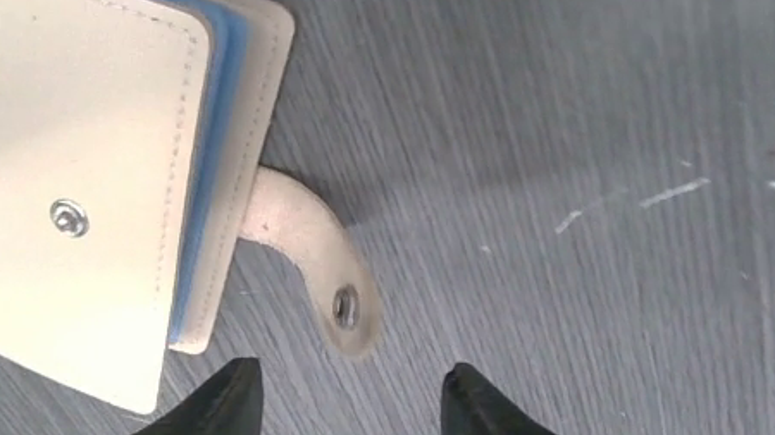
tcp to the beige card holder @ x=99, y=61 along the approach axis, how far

0.042 meters

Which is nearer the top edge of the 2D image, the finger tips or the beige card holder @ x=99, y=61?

the beige card holder @ x=99, y=61

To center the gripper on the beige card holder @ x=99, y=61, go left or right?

left

